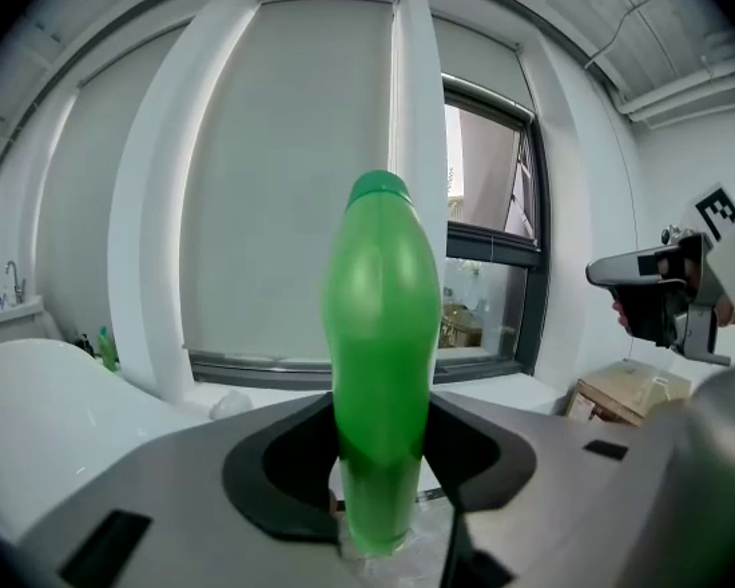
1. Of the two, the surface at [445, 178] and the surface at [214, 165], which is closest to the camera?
The surface at [445, 178] is closer to the camera.
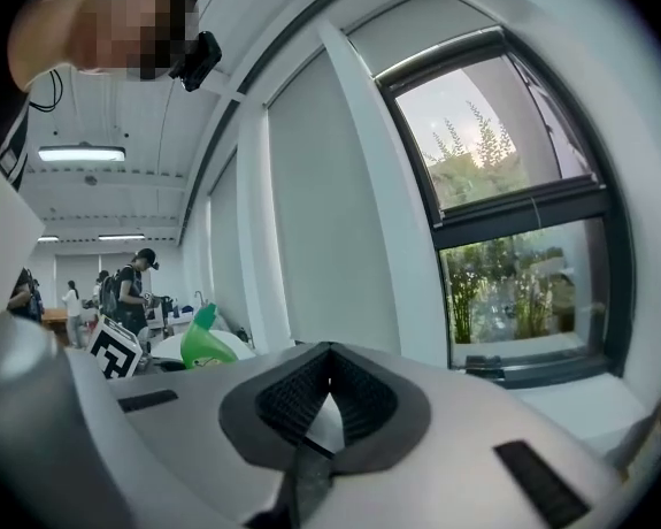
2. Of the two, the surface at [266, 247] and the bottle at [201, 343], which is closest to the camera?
The bottle at [201, 343] is closer to the camera.
